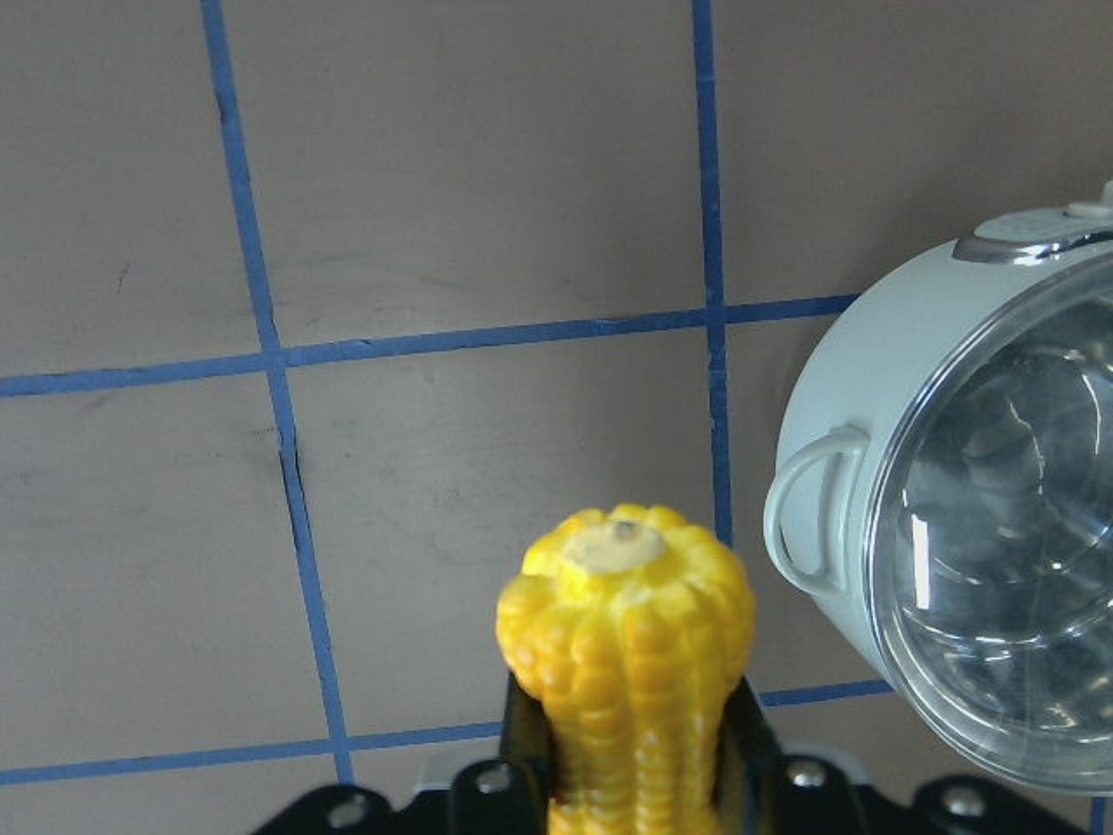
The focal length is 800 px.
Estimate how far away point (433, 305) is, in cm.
43.0
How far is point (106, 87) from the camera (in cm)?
39.8
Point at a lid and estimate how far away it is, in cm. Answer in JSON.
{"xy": [992, 503], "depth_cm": 42.0}
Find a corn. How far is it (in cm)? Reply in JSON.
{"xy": [623, 621], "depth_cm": 12.8}
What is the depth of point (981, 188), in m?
0.428
